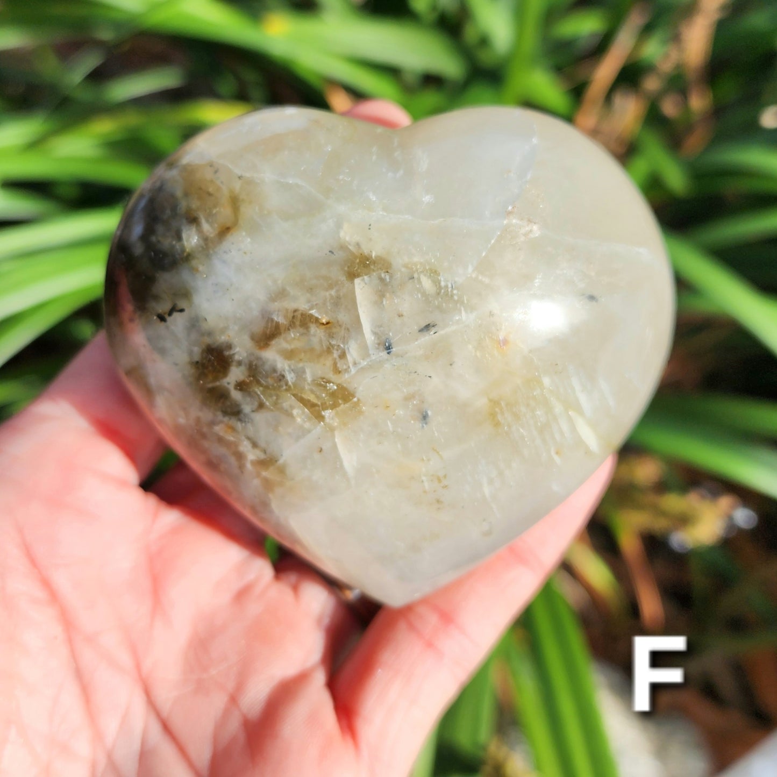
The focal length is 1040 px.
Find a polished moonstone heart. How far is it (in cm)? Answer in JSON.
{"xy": [393, 329], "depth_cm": 16.5}
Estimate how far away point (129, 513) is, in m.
0.18
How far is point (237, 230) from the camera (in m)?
0.17
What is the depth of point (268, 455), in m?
0.17
